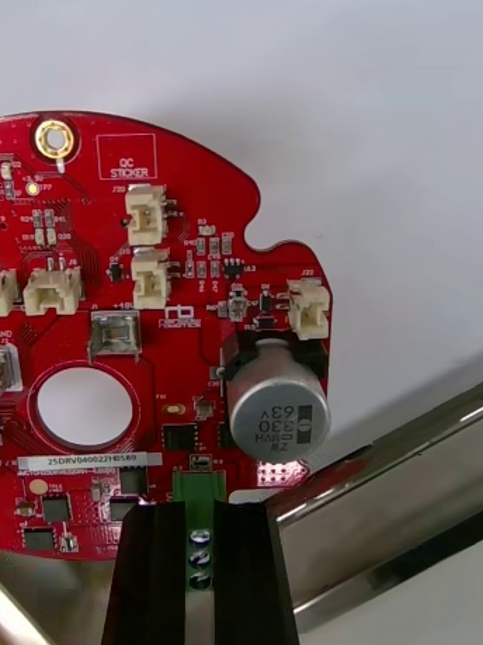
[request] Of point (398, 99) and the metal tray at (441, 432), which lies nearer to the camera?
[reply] Point (398, 99)
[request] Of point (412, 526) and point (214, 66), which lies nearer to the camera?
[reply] Point (214, 66)
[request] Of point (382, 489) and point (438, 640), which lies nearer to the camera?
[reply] Point (382, 489)
